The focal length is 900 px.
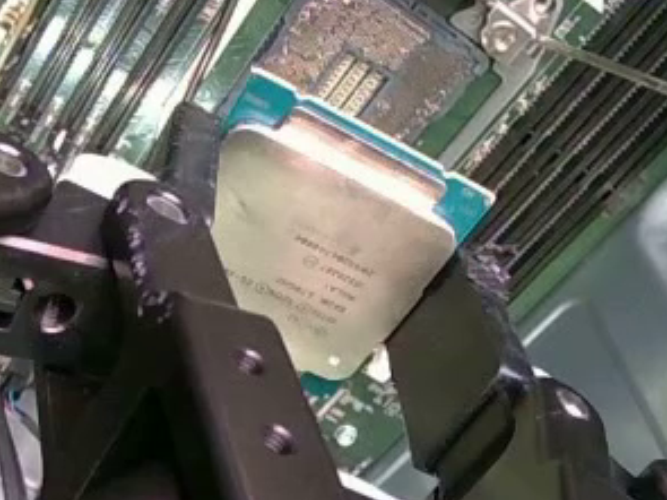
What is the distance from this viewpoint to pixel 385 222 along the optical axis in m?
0.153

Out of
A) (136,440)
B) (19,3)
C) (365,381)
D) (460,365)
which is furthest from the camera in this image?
(365,381)

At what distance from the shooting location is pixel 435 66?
0.238 meters

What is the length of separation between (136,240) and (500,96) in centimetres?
16.2

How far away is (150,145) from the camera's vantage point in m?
0.245

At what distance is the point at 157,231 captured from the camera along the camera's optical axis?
0.105 m

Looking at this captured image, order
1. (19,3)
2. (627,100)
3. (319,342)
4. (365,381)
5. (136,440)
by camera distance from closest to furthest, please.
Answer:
(136,440) < (319,342) < (19,3) < (627,100) < (365,381)

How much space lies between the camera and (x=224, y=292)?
0.327ft

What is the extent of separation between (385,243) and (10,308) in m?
0.070

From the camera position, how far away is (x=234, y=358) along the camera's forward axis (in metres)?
0.085

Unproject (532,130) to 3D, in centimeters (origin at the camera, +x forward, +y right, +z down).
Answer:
(24.7, 5.3, -3.2)

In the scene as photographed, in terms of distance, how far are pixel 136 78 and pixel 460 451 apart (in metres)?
0.147

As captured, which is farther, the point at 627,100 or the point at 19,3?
the point at 627,100

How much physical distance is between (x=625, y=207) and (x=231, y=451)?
8.45 inches

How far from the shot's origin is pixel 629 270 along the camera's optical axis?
258 mm

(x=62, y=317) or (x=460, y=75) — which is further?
(x=460, y=75)

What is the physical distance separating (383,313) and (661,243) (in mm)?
126

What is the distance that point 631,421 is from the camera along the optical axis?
0.228 meters

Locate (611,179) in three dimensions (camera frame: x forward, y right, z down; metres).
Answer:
(0.257, 0.077, -0.019)

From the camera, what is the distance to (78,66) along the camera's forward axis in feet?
0.760

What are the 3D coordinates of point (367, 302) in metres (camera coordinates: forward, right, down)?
(0.160, 0.006, 0.009)

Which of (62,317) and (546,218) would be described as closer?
(62,317)
